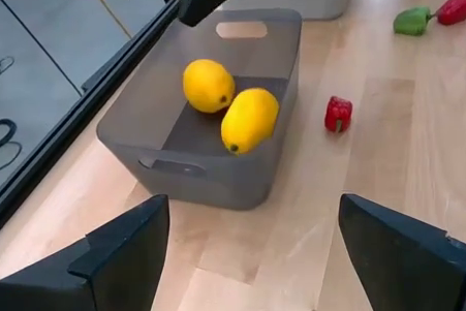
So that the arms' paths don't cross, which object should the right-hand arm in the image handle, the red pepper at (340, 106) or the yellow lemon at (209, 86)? The red pepper.
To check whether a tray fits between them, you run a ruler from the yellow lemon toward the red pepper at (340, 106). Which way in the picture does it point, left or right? Right.
